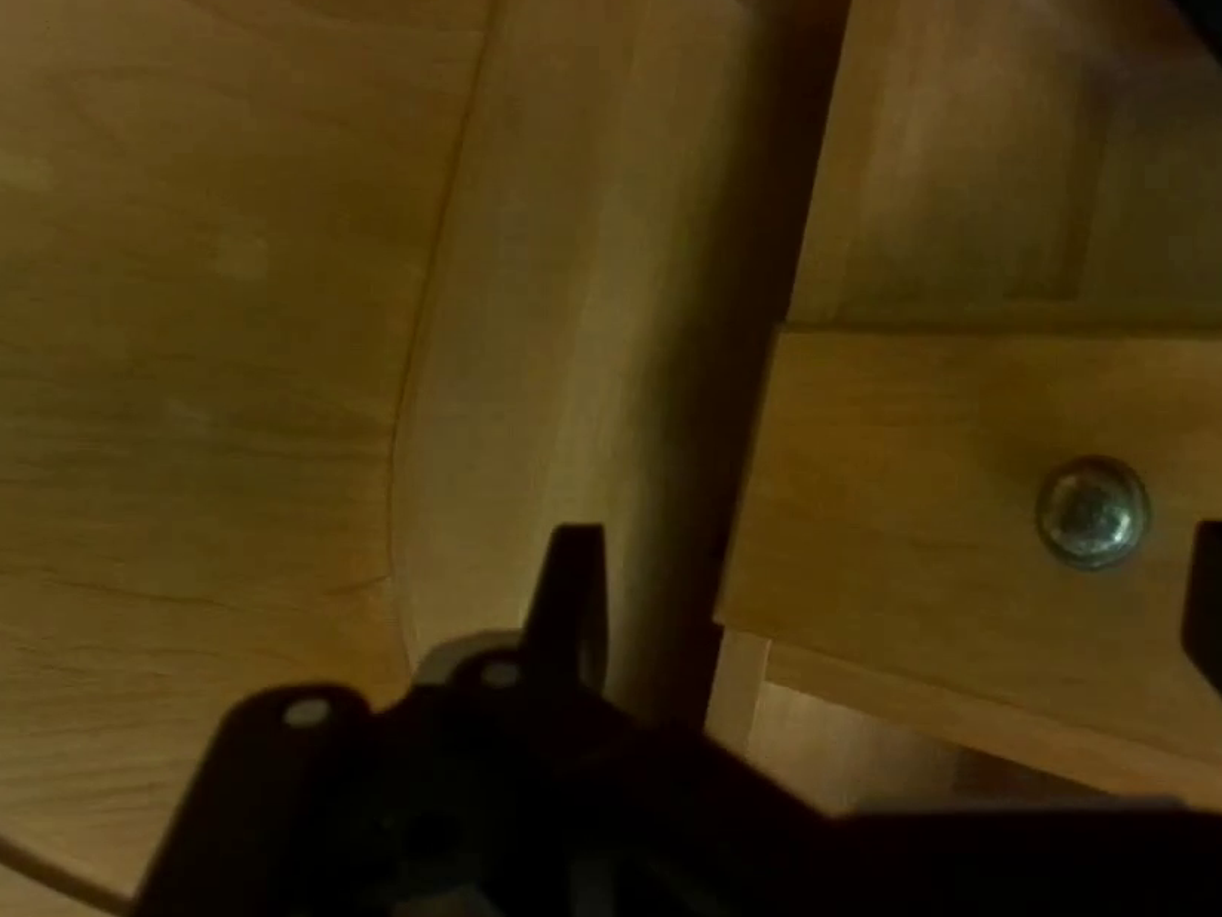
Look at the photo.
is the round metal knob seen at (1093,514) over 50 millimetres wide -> No
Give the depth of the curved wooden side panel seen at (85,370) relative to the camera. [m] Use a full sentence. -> The depth of the curved wooden side panel seen at (85,370) is 0.276 metres.
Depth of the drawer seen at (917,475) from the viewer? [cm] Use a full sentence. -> In camera coordinates, the drawer seen at (917,475) has a depth of 24.6 centimetres.
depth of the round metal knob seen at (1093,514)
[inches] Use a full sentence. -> In this image, the depth of the round metal knob seen at (1093,514) is roughly 7.9 inches.
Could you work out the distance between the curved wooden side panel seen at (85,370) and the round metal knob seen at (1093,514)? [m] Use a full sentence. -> The vector from the curved wooden side panel seen at (85,370) to the round metal knob seen at (1093,514) has a length of 0.242 metres.
